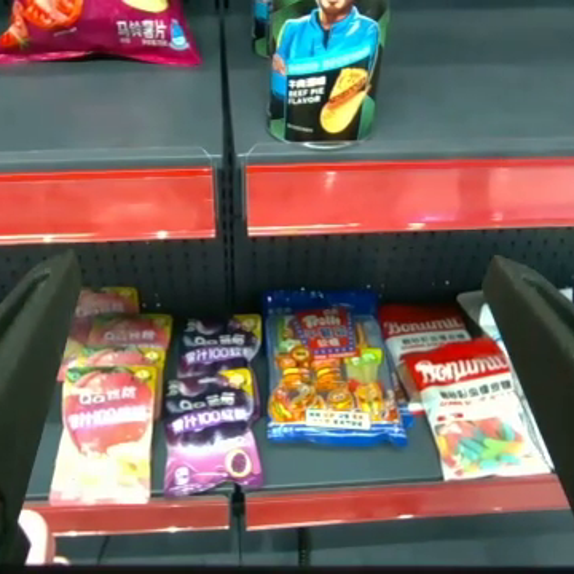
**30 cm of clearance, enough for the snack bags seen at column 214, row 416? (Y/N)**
Y

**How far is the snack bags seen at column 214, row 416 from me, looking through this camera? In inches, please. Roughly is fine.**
about 25 in

